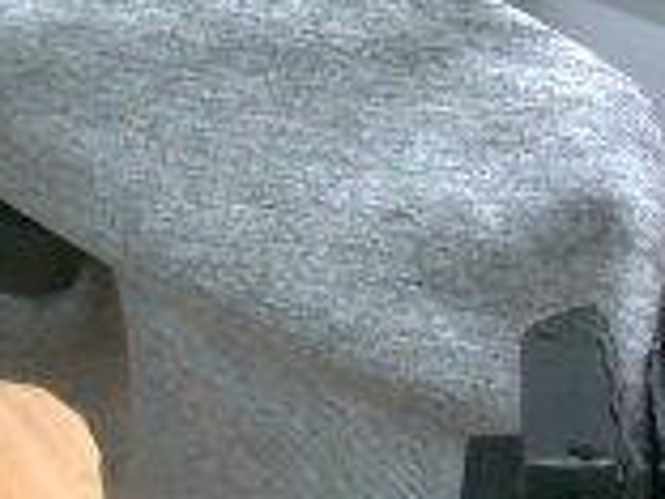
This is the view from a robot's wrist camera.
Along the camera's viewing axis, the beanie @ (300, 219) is 0.142 meters out.
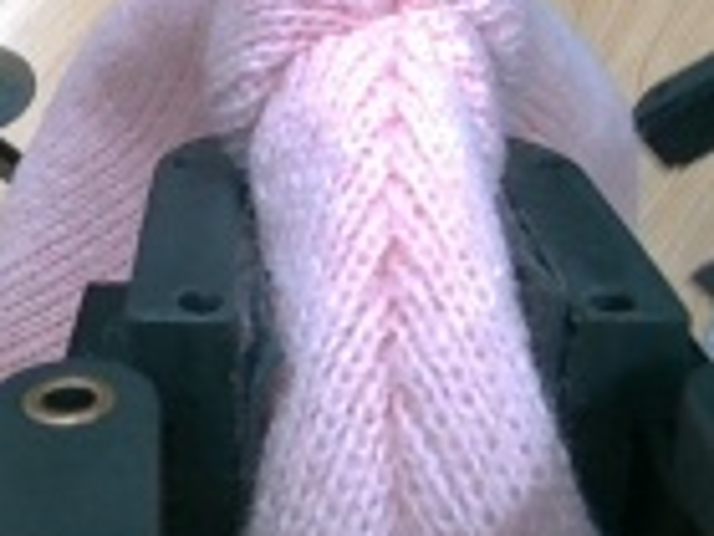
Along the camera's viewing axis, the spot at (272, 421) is 0.081 meters out.
